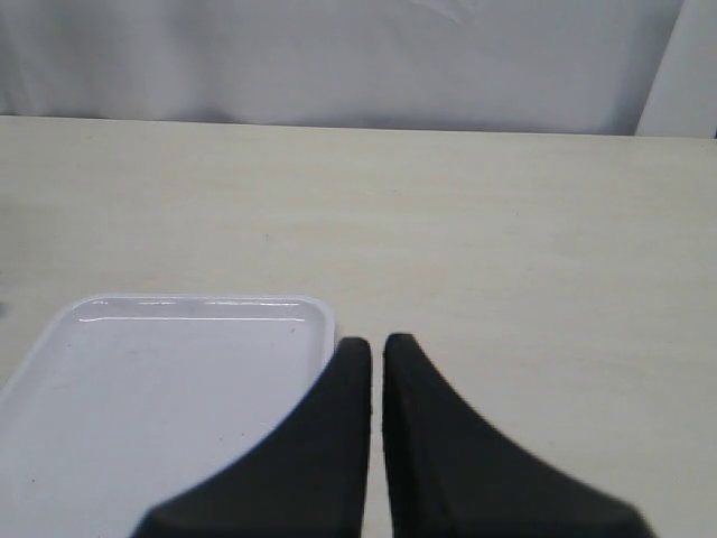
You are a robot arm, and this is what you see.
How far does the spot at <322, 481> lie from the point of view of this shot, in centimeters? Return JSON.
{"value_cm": 6.2}
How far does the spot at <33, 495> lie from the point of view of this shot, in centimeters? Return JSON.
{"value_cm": 29.9}
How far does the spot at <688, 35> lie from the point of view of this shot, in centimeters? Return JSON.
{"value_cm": 62.8}
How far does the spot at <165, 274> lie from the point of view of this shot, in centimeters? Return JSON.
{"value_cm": 45.4}
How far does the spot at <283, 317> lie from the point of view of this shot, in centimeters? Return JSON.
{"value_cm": 41.4}
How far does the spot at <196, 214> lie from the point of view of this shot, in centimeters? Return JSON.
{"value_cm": 53.2}
